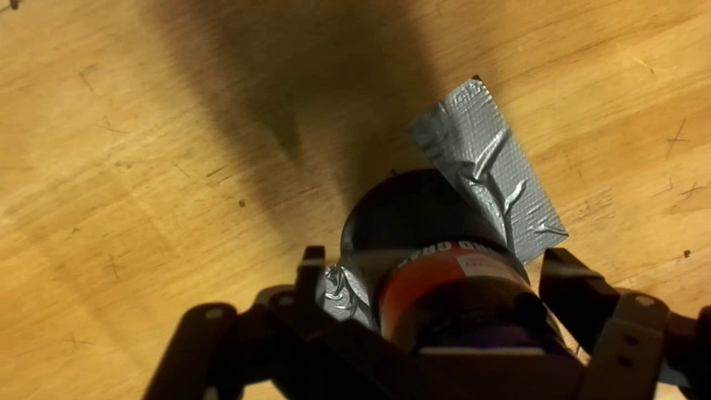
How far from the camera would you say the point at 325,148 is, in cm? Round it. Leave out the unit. 24
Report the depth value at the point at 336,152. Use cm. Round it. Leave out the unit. 24
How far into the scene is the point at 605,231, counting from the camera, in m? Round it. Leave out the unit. 0.27
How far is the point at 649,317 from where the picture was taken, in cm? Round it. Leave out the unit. 11
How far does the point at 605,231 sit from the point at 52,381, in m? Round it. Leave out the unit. 0.39
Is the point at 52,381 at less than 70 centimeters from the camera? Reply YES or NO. YES
